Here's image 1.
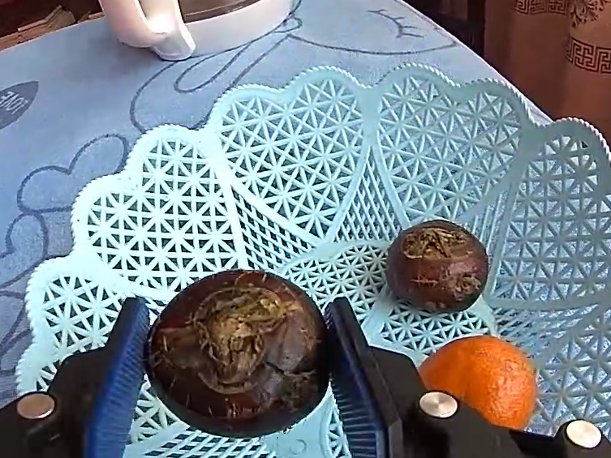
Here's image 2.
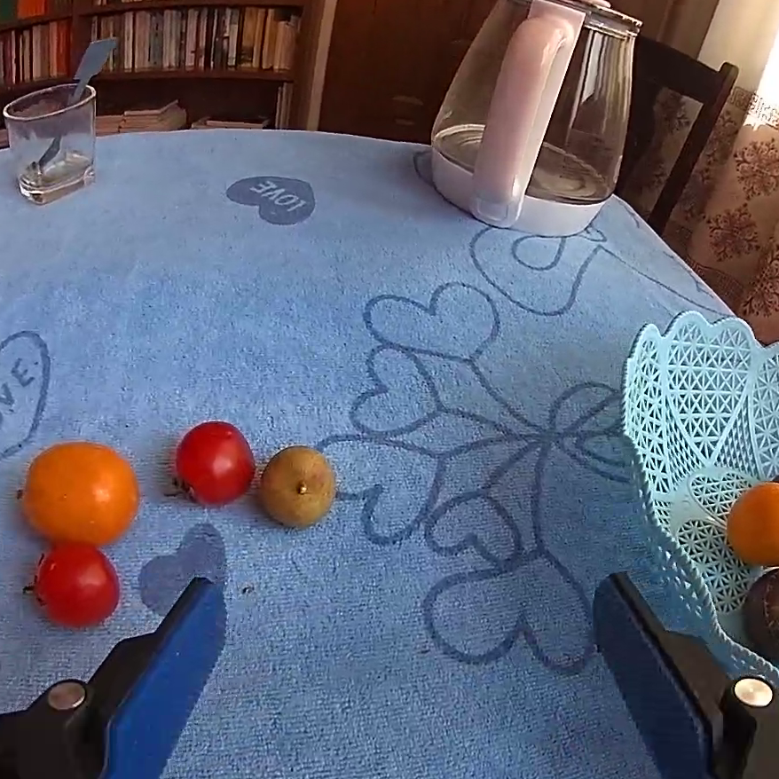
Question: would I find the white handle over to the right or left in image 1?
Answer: Left

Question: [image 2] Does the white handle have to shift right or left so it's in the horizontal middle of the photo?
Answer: Left

